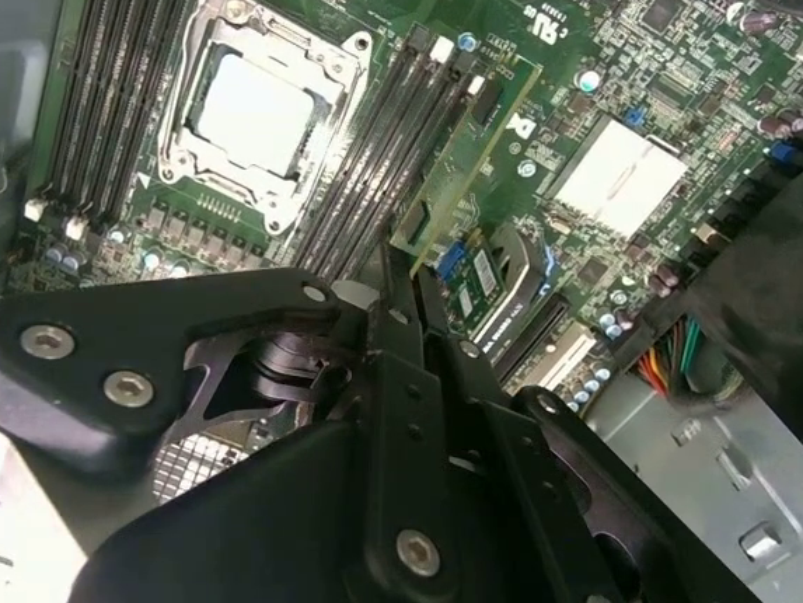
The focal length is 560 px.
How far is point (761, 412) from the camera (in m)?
0.229
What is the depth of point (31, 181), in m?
0.270
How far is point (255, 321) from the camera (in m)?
0.098
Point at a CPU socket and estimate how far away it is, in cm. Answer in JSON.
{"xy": [265, 97], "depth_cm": 24.1}
